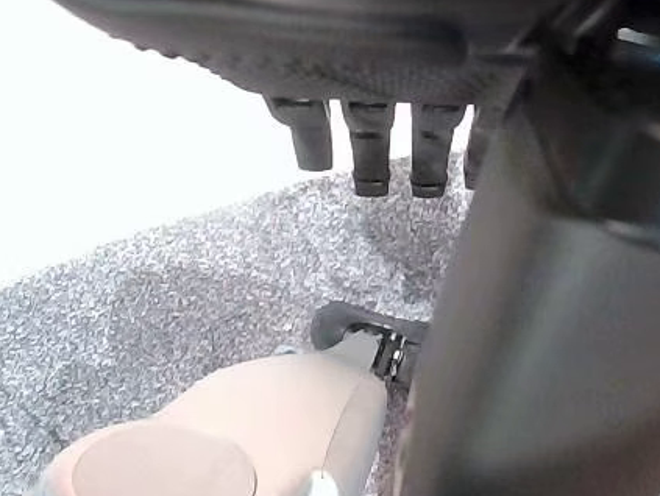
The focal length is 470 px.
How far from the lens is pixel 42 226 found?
54.0 centimetres

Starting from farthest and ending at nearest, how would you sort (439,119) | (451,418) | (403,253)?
(403,253) → (439,119) → (451,418)

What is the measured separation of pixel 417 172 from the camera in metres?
0.190

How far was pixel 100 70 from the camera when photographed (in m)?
0.540

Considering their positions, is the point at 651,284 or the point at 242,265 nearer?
the point at 651,284

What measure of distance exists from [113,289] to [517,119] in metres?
0.532

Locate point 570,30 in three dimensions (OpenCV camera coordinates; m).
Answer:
(0.030, -0.027, 0.055)

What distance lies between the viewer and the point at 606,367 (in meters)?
0.060

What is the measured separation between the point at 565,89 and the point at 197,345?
50.4 cm

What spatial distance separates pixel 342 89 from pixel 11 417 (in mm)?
583

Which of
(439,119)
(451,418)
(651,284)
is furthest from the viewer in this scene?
(439,119)

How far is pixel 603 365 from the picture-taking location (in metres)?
0.060

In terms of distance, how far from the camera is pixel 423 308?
495 mm

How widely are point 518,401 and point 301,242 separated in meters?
0.448

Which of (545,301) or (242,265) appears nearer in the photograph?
(545,301)

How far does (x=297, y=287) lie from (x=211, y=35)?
451 mm

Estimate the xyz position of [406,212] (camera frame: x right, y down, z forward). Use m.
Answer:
(0.082, -0.038, 0.499)

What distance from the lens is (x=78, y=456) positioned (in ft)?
0.557

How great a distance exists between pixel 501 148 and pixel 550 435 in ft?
0.139

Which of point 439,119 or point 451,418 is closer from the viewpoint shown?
point 451,418

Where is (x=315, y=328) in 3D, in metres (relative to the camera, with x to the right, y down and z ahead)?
(-0.013, 0.081, 0.495)

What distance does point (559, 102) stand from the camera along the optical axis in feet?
0.186

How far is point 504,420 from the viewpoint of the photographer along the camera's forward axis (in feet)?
0.228
